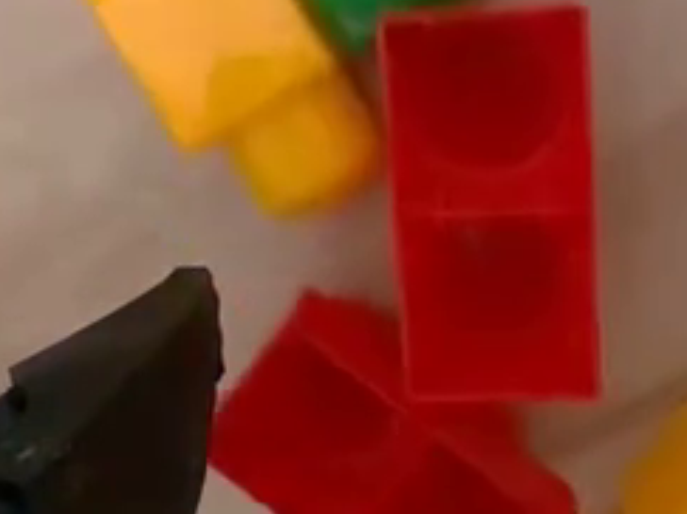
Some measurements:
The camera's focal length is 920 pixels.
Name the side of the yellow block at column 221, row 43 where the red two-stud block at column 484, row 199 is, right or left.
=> Right.
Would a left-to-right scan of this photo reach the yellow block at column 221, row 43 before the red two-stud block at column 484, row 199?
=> Yes.
